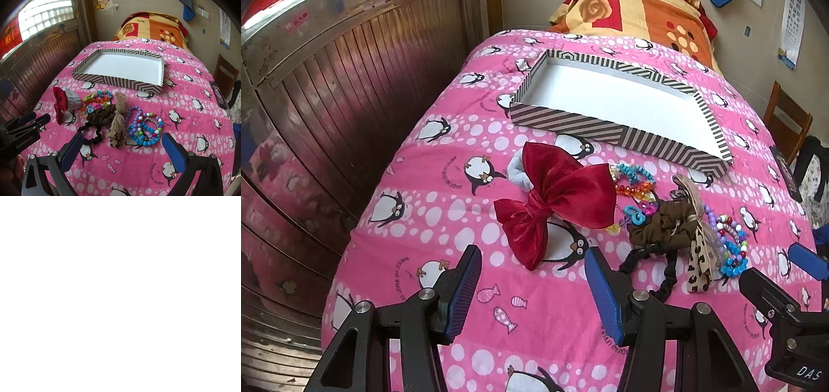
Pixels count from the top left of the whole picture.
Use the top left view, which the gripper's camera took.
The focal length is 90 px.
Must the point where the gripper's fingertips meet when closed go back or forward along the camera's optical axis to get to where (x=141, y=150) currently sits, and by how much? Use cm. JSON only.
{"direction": "forward", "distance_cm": 4.9}

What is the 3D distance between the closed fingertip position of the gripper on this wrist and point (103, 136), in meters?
0.090

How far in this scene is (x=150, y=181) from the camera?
0.448ft

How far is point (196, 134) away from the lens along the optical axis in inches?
7.10

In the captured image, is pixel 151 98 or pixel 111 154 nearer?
pixel 111 154

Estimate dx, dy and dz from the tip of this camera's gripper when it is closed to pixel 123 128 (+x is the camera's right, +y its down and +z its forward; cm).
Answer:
(0.4, 0.6, 5.2)

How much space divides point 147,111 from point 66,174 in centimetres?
25.9

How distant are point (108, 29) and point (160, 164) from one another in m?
1.017

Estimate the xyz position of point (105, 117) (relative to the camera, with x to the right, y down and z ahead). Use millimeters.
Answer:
(-36, 24, 215)

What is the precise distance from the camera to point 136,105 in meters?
0.246

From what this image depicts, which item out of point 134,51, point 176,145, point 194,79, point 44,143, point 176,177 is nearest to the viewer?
point 176,145

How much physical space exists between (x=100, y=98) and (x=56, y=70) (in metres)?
0.478

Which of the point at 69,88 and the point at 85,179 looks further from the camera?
the point at 69,88

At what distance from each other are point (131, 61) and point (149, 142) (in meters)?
0.333

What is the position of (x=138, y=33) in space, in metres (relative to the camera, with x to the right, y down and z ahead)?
(0.112, -0.490, 0.476)

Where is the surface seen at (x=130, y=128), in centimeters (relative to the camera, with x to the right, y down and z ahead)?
(2.1, 5.0, 20.8)

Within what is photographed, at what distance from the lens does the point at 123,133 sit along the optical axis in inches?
7.21

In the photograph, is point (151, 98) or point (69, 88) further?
point (69, 88)

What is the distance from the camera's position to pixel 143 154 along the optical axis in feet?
0.569

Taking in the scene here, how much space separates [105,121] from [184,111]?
0.219 m

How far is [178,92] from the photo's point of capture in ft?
0.872

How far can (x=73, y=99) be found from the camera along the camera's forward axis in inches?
8.94

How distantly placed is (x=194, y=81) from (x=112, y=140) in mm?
390

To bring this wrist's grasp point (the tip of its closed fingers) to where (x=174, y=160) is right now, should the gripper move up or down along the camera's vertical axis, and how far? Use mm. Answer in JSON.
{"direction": "down", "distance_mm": 18}

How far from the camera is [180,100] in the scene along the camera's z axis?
247mm

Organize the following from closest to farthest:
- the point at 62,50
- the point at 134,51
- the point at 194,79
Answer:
the point at 194,79 → the point at 134,51 → the point at 62,50

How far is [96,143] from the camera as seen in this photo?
0.192 metres
